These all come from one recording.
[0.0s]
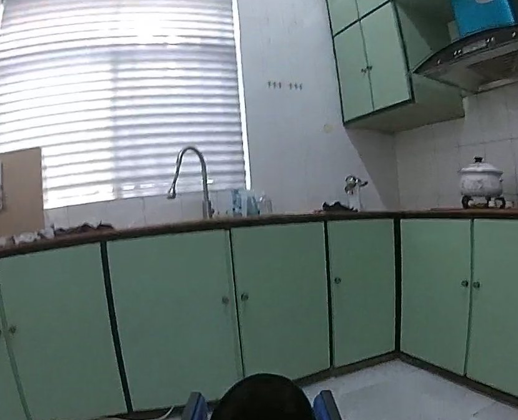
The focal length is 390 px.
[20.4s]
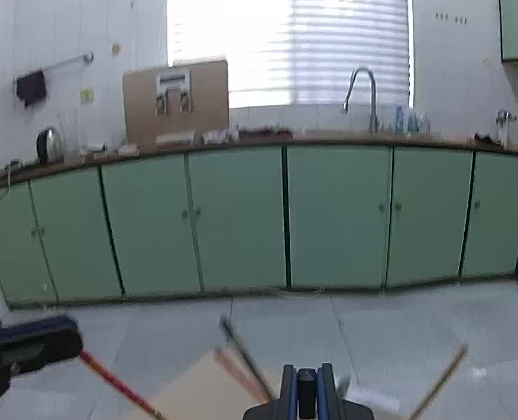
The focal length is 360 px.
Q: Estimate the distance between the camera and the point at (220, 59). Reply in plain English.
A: In this image, the depth of the point at (220, 59) is roughly 170 cm.
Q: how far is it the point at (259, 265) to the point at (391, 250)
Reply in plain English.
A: Between the point at (259, 265) and the point at (391, 250), the distance is 64 cm.
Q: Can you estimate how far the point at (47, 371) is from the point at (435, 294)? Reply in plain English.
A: A straight line from the point at (435, 294) to the point at (47, 371) would be 194 cm long.
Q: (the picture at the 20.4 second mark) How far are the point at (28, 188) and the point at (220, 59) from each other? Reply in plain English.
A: The straight-line distance between the point at (28, 188) and the point at (220, 59) is 117 cm.
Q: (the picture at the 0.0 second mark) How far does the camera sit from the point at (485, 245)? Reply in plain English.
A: The distance between the lens and the point at (485, 245) is 135 cm.
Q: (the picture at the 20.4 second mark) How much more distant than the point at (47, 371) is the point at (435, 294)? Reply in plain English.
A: The depth of the point at (435, 294) exceeds that of the point at (47, 371) by 39 cm.
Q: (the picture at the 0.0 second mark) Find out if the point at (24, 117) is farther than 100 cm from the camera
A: yes
